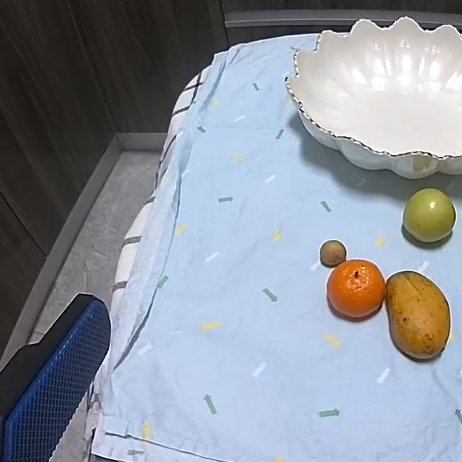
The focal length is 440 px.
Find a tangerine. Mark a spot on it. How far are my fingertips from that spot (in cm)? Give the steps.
Where the fingertips would meet: at (291, 288), depth ≈ 13.1 cm
Tangerine: at (354, 282), depth ≈ 33.6 cm
Ahead = object depth - fingertip depth = 33.6 - 13.1 = 20.5 cm
Right of the fingertips ≈ 4.8 cm
Down from the fingertips ≈ 5.0 cm
Distance = sqrt(ahead^2 + right^2 + down^2) = sqrt(20.5^2 + 4.8^2 + 5.0^2) = 21.6 cm
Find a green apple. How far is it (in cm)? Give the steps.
Pixel: (430, 214)
Opposite edges: (429, 188), (429, 242)
Size in the image = 242 - 188 = 54 px
Real size ≈ 4.9 cm
Distance from the camera = focal length * real size / size in the image = 440 * 4.9 / 54 = 39.9 cm
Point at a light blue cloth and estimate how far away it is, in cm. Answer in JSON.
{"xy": [238, 382], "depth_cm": 31.2}
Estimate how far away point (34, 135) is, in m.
0.84
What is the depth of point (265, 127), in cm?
53.2
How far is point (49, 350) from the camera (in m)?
0.08
